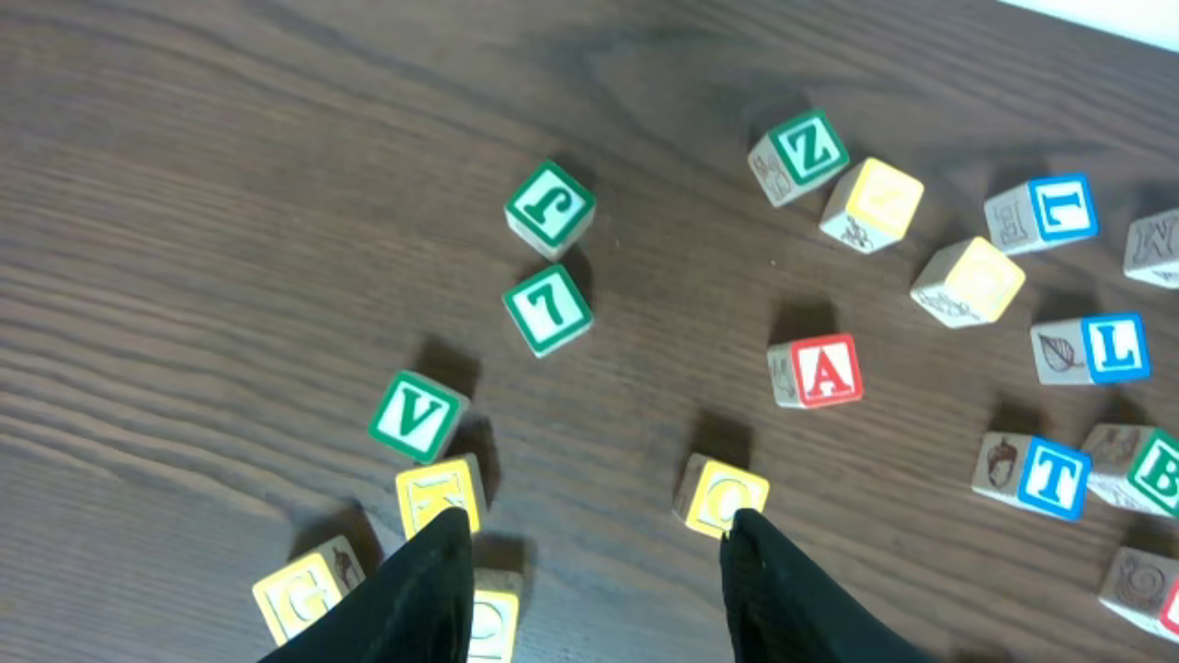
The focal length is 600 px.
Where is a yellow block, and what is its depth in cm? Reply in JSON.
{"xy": [984, 282], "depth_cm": 27.3}
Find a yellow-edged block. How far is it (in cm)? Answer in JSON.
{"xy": [439, 487], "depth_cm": 24.6}
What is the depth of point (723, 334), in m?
0.293
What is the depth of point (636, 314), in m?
0.291
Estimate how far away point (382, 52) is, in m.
0.296
